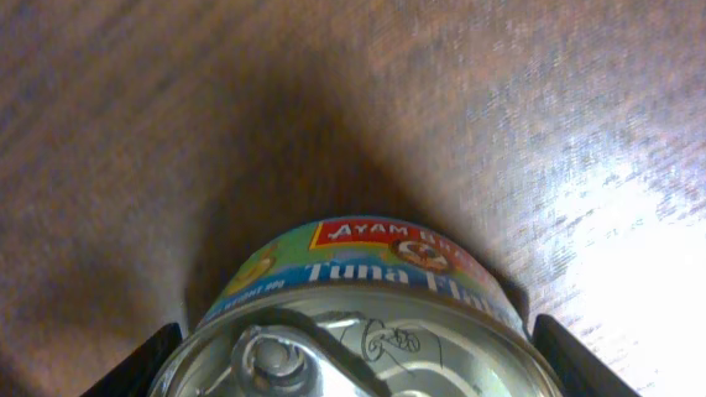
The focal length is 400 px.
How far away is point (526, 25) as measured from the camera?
0.074 metres

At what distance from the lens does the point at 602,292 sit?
9.4 centimetres

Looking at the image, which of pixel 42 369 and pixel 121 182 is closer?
pixel 121 182

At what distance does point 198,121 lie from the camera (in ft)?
0.274

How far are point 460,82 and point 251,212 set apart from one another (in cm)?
5.3

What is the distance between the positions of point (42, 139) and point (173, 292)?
0.044 metres

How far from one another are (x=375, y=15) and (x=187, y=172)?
0.051 metres

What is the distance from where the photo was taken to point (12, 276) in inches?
3.93

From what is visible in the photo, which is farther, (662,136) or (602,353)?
(602,353)

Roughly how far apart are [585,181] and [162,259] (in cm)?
9.7

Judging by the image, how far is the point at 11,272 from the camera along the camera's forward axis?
99 millimetres

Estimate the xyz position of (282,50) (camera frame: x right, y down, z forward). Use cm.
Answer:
(-1.4, -2.9, 7.8)

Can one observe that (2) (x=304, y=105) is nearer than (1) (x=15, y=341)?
Yes

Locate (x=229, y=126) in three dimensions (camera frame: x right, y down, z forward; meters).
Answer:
(-0.026, -0.015, 0.084)

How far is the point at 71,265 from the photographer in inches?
3.86

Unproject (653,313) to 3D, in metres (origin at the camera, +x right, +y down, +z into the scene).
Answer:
(0.074, 0.028, 0.096)

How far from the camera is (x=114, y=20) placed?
3.04 inches

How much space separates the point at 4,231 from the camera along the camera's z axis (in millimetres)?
95

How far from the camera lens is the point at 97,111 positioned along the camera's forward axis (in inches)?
3.30

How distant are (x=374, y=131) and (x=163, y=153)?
1.78 inches
